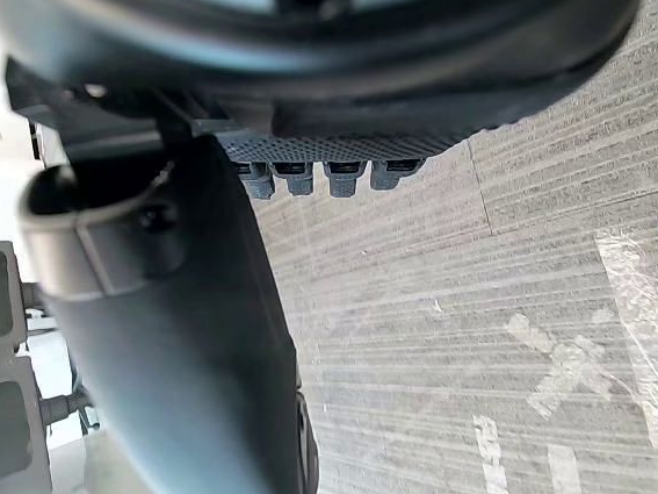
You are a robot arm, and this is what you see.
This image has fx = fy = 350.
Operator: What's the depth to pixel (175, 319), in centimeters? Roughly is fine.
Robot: 5
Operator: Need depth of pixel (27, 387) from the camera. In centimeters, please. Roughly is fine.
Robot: 84
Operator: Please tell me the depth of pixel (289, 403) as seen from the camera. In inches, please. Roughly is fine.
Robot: 3
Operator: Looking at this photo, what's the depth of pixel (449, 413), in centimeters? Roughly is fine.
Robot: 71
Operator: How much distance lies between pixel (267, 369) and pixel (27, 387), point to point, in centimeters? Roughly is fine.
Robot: 113
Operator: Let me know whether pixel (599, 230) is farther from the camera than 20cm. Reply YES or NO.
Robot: YES
